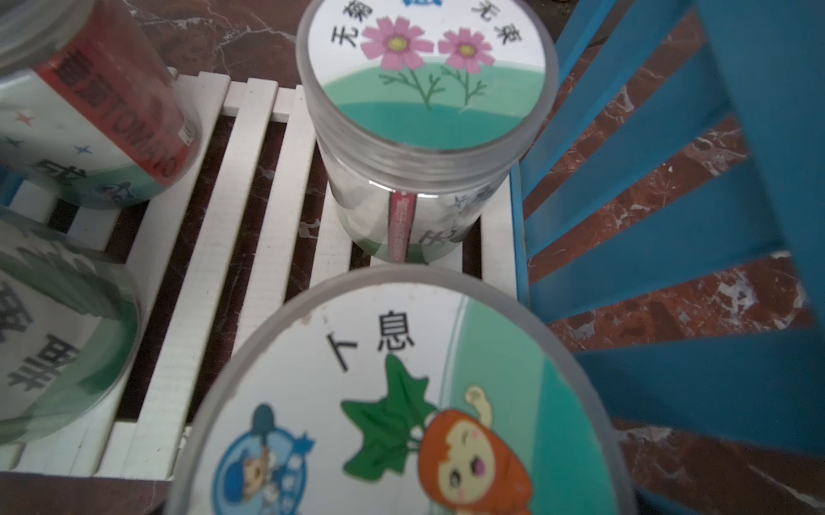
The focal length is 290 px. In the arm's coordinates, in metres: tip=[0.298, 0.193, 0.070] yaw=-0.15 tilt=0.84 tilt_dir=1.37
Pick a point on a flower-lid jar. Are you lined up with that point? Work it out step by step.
Flower-lid jar: at (431, 79)
Where the gripper would land, going straight down: (405, 425)
Error right in the picture ≈ 0.005 m
Error up in the picture ≈ 0.093 m
Picture right, in the arm's axes = (cos(yaw), sin(yaw)) = (cos(-0.15), sin(-0.15)) = (0.989, -0.149)
Picture up, in the arm's axes = (-sin(yaw), cos(yaw)) = (0.149, 0.989)
Move = error right × picture right + error up × picture up = 0.005 × (0.989, -0.149) + 0.093 × (0.149, 0.989) = (0.019, 0.091) m
New position = tip + move = (0.298, 0.193) + (0.019, 0.091) = (0.317, 0.284) m
Distance to move = √(0.019² + 0.091²) = 0.093 m
Lined up (within 0.02 m)? 0.093 ≥ 0.02, so no
